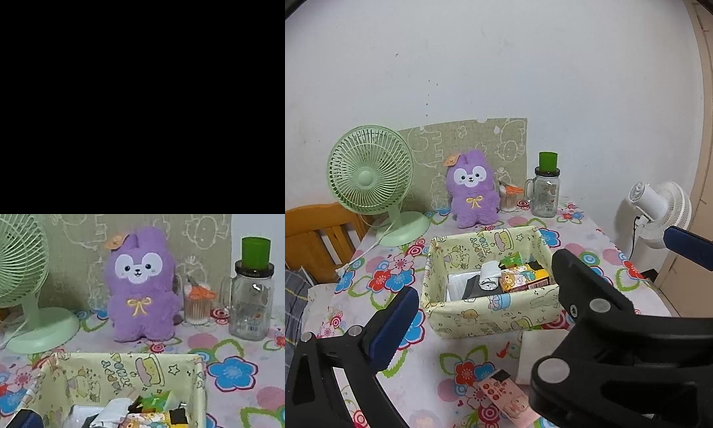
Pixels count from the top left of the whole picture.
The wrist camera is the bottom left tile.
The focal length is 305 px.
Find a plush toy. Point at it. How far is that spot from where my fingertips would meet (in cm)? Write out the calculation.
Where the fingertips would meet: at (170, 410), depth ≈ 12.9 cm
Plush toy: at (142, 285), depth ≈ 55.7 cm
Ahead = object depth - fingertip depth = 55.7 - 12.9 = 42.8 cm
Right of the fingertips ≈ -4.9 cm
Down from the fingertips ≈ -11.3 cm
Distance = √(ahead² + right² + down²) = √(42.8² + (-4.9)² + (-11.3)²) = 44.5 cm
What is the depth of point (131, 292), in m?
0.558
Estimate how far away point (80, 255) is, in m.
0.653
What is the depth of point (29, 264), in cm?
45.4
